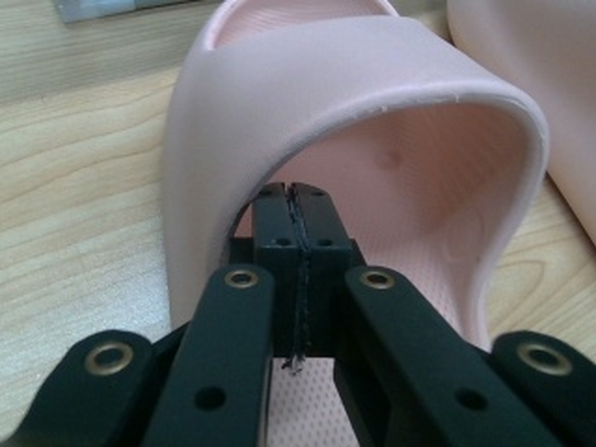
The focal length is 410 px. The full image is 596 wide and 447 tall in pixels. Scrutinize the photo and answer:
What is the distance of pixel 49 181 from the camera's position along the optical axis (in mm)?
145

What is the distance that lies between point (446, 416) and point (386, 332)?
1.6 centimetres

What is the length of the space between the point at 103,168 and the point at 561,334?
0.624ft

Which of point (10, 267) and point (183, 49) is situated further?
point (183, 49)

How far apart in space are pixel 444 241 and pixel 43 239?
14.6 cm

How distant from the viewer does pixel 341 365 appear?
0.272 ft

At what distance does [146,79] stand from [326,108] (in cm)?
12.6

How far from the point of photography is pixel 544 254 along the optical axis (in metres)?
0.184

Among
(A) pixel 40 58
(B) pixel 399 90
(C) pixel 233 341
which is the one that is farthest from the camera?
(A) pixel 40 58

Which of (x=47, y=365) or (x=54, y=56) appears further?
(x=54, y=56)

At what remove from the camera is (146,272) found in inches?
5.42

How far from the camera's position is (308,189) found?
0.119 metres

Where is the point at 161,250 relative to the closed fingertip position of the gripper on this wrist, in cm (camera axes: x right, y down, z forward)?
(-4.4, 1.4, 3.5)

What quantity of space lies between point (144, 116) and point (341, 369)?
0.450 feet

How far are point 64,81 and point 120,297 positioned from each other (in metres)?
0.104

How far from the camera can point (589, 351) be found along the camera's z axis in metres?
0.165

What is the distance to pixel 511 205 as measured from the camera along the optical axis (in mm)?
137

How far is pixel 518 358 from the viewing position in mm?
63

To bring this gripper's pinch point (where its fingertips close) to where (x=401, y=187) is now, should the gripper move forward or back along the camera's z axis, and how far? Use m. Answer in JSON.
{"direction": "forward", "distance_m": 0.060}

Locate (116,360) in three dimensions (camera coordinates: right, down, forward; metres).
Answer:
(-0.028, 0.021, 0.060)

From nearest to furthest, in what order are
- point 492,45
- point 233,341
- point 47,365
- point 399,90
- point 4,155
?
point 233,341 → point 399,90 → point 47,365 → point 4,155 → point 492,45

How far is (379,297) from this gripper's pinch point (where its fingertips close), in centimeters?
4.3

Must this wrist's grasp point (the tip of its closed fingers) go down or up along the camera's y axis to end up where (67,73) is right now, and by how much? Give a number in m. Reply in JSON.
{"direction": "up", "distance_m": 0.062}

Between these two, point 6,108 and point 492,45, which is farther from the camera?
point 492,45

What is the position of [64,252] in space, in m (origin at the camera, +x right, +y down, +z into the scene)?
(-0.082, 0.010, 0.134)

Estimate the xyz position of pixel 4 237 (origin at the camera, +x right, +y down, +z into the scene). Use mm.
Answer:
(-102, 5, 131)

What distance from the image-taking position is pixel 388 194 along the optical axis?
169mm
